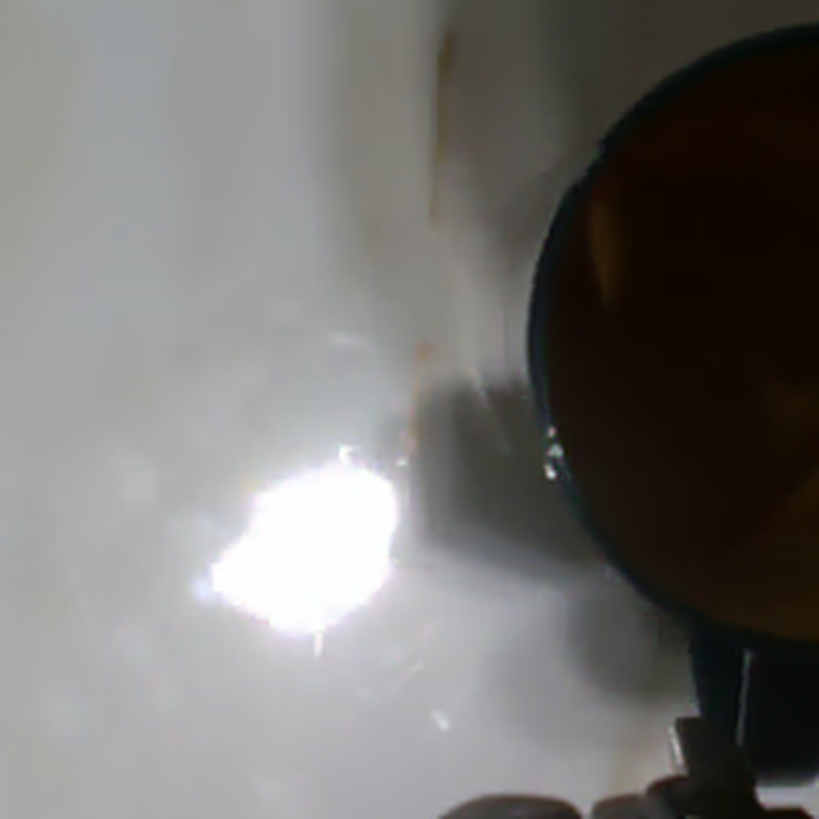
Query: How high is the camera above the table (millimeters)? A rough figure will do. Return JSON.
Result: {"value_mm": 306}
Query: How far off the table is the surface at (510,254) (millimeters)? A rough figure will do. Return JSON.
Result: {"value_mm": 0}
